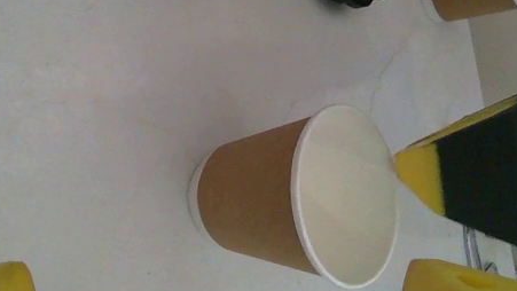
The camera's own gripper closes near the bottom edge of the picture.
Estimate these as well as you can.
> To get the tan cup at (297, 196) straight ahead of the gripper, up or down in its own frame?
Shift down.
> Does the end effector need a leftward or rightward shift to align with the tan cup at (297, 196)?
Should be right.
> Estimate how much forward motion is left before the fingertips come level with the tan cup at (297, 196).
88 millimeters.
